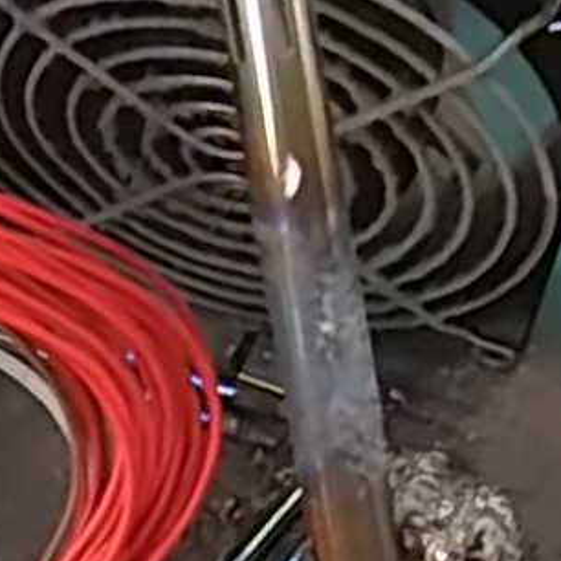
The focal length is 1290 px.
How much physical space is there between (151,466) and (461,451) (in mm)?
88

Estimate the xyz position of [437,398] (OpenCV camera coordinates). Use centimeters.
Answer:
(3.2, 2.4, 26.9)

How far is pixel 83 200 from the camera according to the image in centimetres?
25.7

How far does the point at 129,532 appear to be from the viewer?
7.76 inches

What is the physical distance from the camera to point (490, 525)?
0.228 m

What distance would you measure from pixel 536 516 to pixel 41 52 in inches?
5.09

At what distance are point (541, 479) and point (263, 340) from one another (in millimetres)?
63

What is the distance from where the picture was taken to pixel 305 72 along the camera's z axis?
162mm

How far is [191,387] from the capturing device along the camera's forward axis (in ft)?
0.661

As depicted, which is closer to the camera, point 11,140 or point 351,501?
point 351,501

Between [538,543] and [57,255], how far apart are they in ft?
0.386

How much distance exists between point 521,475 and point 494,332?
0.095 ft

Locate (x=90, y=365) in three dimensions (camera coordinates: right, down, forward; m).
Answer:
(-0.029, 0.013, 0.194)

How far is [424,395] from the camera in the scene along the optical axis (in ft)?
0.885

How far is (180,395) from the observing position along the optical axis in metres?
0.200

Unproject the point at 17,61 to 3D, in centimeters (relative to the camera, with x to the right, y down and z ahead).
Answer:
(-4.5, -3.7, 21.9)

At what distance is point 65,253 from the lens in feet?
0.621

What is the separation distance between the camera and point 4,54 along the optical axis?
21.8 cm

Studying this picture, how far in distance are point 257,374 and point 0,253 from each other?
93mm
